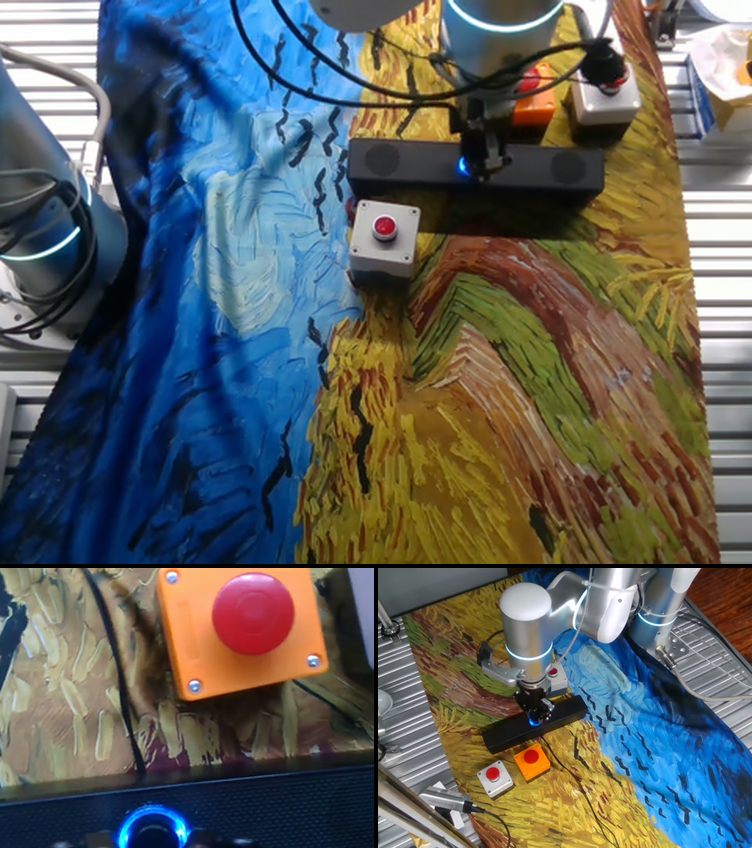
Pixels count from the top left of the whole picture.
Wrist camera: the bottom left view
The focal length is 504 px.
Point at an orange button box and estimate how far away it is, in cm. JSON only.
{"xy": [243, 617], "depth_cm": 23.5}
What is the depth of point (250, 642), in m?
0.237
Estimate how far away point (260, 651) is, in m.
0.240
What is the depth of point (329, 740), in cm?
32.3
